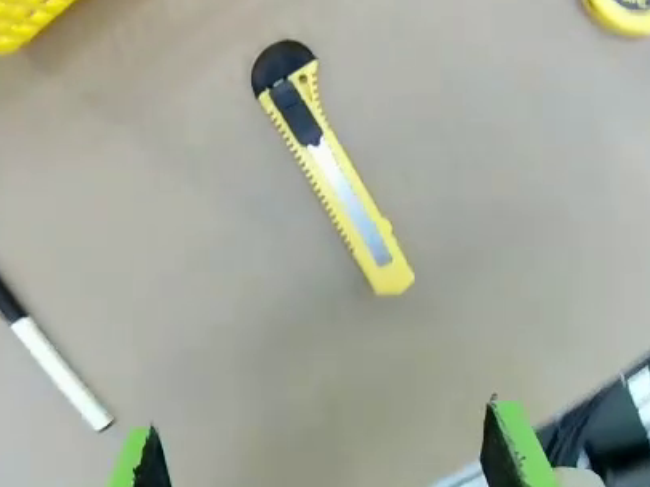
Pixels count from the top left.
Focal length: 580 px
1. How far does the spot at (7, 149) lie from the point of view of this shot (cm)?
32.0 centimetres
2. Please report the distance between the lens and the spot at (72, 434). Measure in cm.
34.3 centimetres
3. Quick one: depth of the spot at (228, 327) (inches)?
12.8 inches
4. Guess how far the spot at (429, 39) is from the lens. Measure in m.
0.296 metres
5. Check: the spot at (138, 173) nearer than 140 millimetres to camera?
no
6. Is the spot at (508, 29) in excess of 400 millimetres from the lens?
no
